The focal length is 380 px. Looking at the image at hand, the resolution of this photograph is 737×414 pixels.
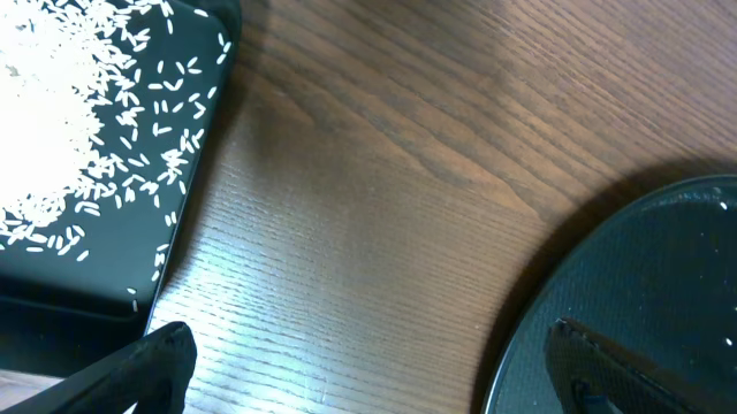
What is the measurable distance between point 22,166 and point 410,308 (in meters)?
0.218

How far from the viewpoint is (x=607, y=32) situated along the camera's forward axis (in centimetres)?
24.8

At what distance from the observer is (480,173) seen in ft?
0.782

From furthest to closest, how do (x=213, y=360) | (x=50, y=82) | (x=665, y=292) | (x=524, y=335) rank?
(x=665, y=292) → (x=524, y=335) → (x=213, y=360) → (x=50, y=82)

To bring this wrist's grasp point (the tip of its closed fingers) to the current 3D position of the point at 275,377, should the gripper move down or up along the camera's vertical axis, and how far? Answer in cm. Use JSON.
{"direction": "down", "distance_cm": 6.9}

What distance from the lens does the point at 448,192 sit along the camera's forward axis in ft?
0.770

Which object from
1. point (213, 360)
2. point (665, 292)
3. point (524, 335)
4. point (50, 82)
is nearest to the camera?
point (50, 82)

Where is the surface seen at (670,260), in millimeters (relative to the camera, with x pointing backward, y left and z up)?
(-280, -226, -40)

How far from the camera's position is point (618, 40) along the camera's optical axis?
0.251 m

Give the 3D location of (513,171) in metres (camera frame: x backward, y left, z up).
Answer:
(-0.244, -0.092, 0.023)

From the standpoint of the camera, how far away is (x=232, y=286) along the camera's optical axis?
0.211 meters

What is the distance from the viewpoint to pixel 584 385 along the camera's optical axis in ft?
0.266

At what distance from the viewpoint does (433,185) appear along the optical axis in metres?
0.232

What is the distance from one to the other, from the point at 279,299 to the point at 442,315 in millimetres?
105

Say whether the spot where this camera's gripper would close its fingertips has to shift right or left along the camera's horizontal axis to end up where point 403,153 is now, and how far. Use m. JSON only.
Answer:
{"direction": "right", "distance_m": 0.020}

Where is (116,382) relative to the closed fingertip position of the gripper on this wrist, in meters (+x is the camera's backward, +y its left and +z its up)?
(0.028, 0.045, 0.002)

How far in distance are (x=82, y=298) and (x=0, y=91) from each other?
10.4 centimetres

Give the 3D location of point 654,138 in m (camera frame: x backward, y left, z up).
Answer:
(-0.268, -0.205, 0.050)

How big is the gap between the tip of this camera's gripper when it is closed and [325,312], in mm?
136

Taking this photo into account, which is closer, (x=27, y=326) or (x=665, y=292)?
(x=27, y=326)

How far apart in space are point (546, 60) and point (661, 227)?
15.3cm

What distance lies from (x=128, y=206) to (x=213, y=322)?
0.254 ft

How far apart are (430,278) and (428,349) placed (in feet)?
0.157

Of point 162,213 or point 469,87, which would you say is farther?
point 469,87

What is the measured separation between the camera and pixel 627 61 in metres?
0.255

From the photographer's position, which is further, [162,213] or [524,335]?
[524,335]

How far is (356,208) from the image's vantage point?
22.2 cm
